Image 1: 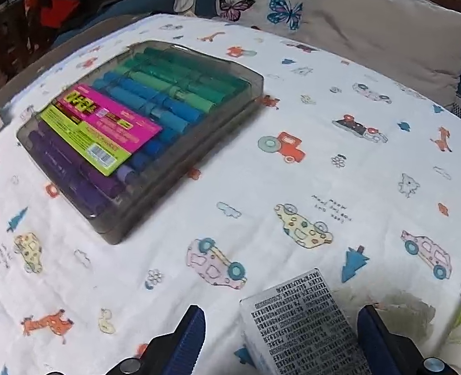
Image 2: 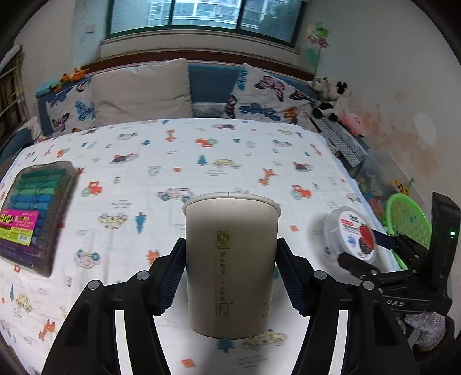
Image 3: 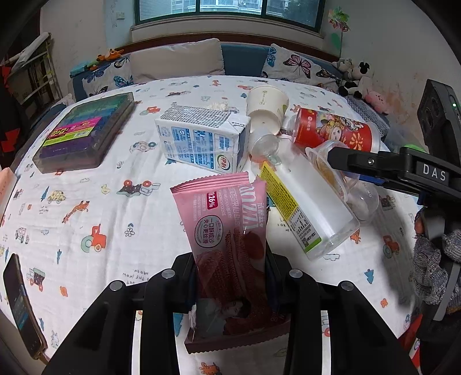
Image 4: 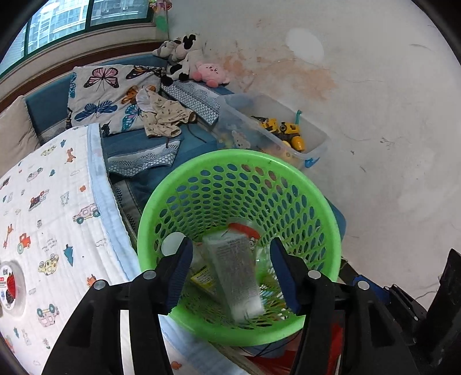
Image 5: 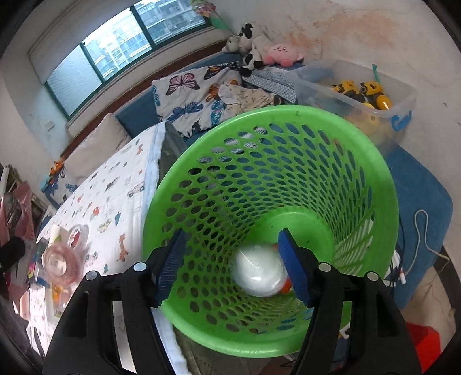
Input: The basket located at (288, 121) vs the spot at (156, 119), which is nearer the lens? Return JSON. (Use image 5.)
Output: {"result": "basket located at (288, 121)"}
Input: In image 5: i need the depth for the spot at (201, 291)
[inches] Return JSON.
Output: {"result_in": 7.4}
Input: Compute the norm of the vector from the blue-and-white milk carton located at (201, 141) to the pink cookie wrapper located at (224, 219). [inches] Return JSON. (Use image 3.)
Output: {"result_in": 4.8}
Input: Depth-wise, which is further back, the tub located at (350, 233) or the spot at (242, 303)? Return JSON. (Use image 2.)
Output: {"result": "tub located at (350, 233)"}
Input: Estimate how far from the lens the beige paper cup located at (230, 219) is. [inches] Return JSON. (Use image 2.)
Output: {"result_in": 3.7}
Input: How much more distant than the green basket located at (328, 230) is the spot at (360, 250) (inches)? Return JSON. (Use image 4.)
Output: {"result_in": 20.4}
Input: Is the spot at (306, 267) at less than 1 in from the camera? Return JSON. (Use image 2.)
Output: {"result": false}
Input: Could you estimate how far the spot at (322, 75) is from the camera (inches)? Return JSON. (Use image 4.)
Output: {"result_in": 21.4}
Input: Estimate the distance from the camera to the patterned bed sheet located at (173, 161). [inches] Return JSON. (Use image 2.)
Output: {"result_in": 12.1}
